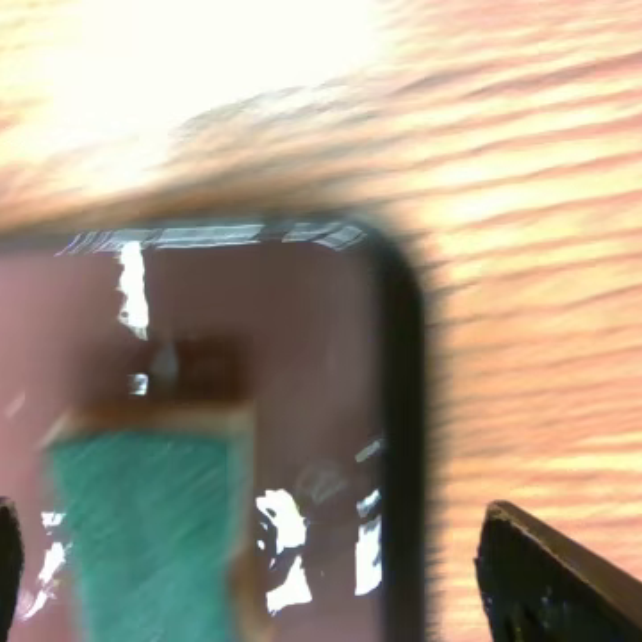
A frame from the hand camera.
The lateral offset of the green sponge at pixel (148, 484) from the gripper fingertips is 1 inch left.
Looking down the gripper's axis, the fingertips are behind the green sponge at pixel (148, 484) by 2 inches.
